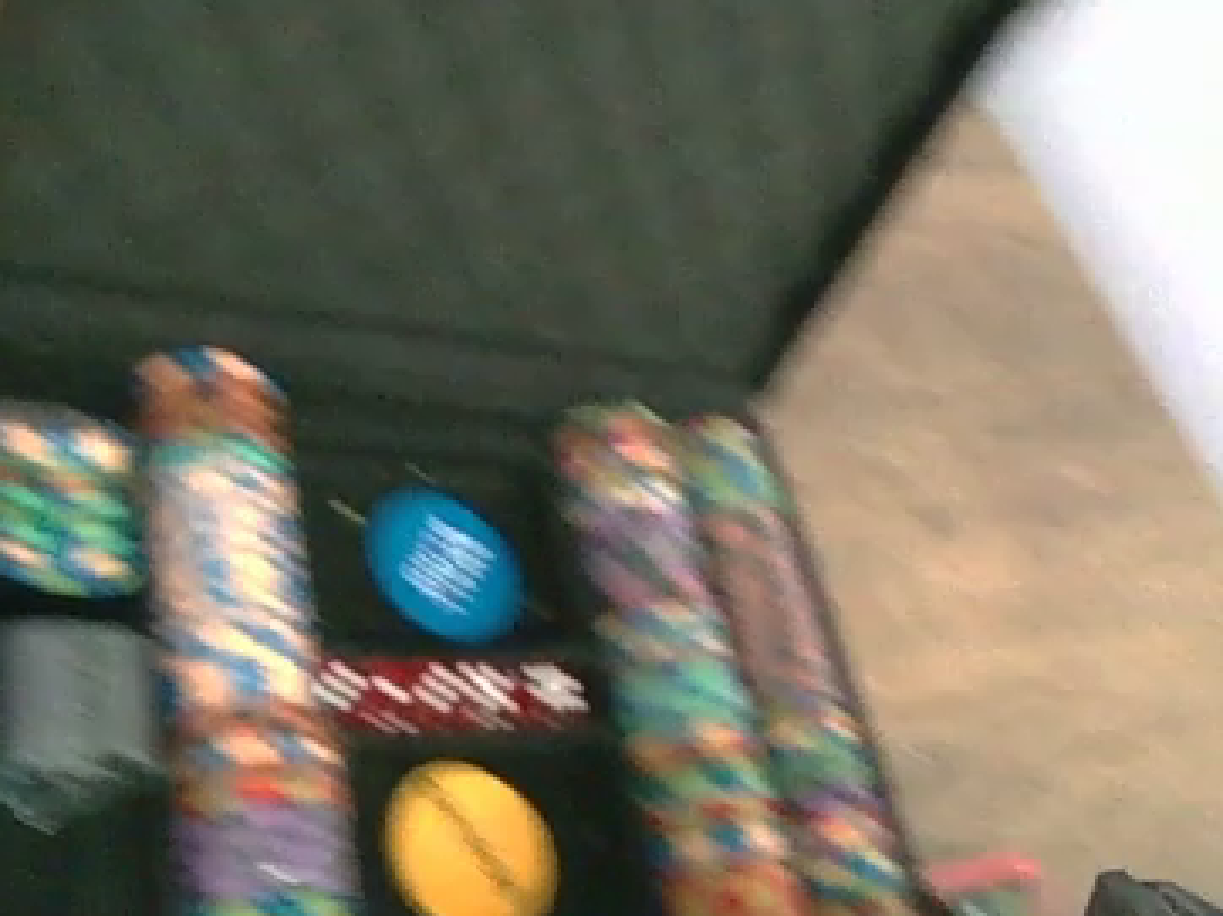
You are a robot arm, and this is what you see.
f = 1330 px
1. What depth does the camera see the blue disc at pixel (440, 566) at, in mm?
around 419 mm
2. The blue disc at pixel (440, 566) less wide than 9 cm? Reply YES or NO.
YES
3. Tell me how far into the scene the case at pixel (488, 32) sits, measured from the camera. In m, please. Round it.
around 0.36 m
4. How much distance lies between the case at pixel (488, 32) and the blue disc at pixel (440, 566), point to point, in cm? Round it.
around 16 cm
